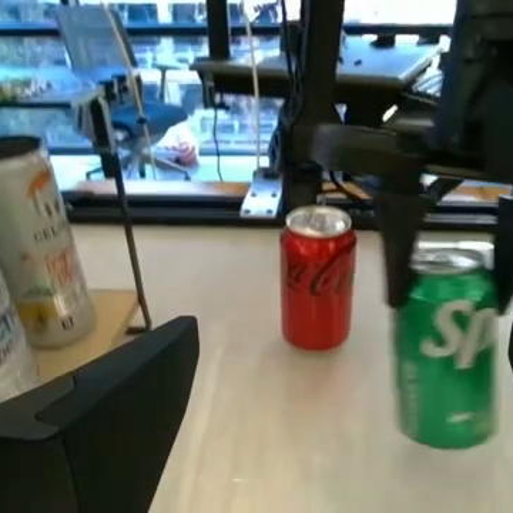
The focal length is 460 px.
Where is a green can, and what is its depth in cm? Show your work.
Position in the image: (446, 315)
Edges: (446, 248), (446, 448)
Span in the image = 448 - 248 = 200 px
Real span ≈ 11.9 cm
Depth = focal length · real span / span in the image = 460 · 11.9 / 200 = 27.4 cm
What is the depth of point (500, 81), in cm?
21.4
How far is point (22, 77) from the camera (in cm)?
186.8
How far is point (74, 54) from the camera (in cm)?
273.3
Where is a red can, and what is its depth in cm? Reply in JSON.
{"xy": [317, 237], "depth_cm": 36.8}
